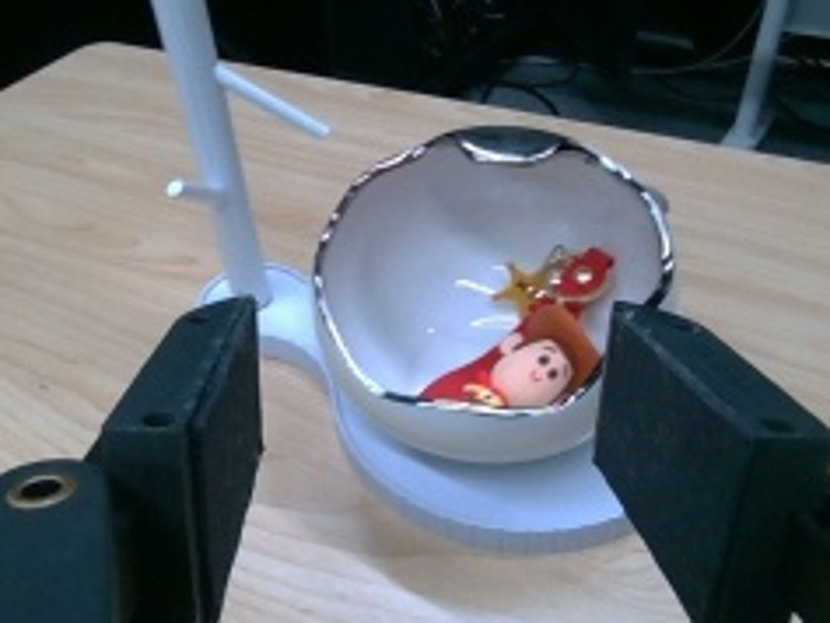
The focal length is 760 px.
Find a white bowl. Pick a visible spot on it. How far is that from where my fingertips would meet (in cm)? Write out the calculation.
Where the fingertips would meet: pixel (430, 376), depth ≈ 11.2 cm
White bowl: pixel (499, 194), depth ≈ 33.9 cm
Ahead = object depth − fingertip depth = 33.9 − 11.2 = 22.7 cm
Right of the fingertips ≈ 4.9 cm
Down from the fingertips ≈ -6.8 cm
Straight-line distance = √(ahead² + right² + down²) = √(22.7² + 4.9² + (-6.8)²) = 24.2 cm
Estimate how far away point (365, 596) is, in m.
0.28
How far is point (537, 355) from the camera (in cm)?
29.4
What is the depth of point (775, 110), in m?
1.74
